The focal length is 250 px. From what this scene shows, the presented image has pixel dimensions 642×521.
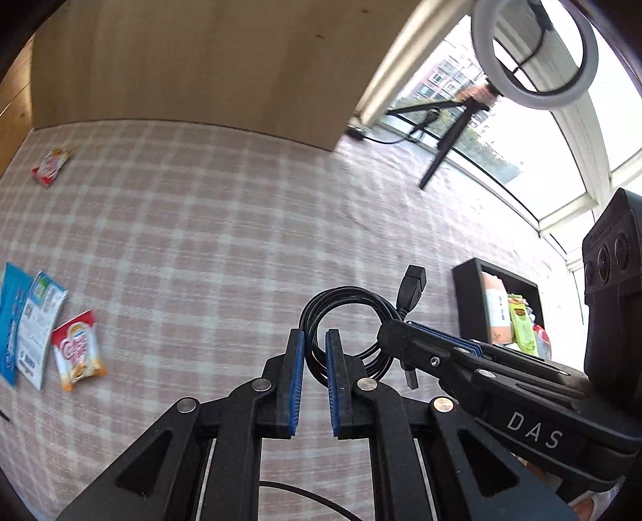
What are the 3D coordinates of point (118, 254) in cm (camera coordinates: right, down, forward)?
(-17.3, -1.4, 16.1)

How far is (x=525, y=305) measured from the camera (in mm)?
322

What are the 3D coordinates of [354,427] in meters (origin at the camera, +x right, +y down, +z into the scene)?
(0.011, 0.047, 0.063)

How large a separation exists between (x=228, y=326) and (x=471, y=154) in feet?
2.282

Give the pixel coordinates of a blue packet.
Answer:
(10,317)

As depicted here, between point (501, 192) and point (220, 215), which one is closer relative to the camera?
point (220, 215)

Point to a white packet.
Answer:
(40, 317)

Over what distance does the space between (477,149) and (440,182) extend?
0.287 m

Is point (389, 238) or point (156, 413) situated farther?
point (389, 238)

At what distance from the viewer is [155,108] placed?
203 millimetres

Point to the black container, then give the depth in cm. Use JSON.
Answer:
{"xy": [468, 296], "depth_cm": 28.4}

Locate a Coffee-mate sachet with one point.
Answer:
(78, 353)

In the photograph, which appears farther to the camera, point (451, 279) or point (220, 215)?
point (451, 279)

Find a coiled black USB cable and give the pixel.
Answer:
(353, 296)

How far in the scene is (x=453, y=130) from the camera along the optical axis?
285 millimetres

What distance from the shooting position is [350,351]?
219mm

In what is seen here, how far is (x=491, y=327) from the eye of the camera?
25.4cm

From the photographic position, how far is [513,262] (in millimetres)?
449

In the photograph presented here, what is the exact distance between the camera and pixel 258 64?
0.189 m

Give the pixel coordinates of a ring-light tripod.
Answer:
[445,140]

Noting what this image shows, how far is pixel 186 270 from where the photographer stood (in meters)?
0.184

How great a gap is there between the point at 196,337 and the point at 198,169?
0.165 m

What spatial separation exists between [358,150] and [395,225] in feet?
0.404
